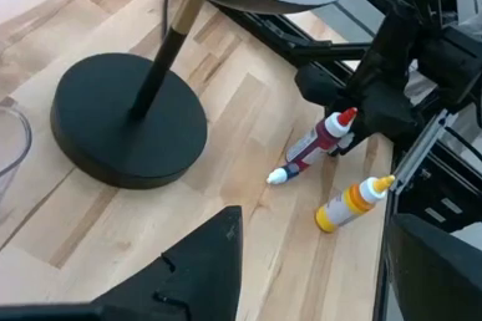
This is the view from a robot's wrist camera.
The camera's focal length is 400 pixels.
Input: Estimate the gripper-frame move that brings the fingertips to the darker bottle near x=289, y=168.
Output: 0.3 centimetres left, 12.9 centimetres down and 36.6 centimetres forward
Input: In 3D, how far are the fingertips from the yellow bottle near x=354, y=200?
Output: about 35.6 centimetres
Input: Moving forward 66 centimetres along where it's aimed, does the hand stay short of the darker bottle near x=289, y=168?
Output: no
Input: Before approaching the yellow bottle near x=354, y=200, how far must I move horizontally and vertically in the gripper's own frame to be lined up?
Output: 7.0 centimetres right and 14.9 centimetres down
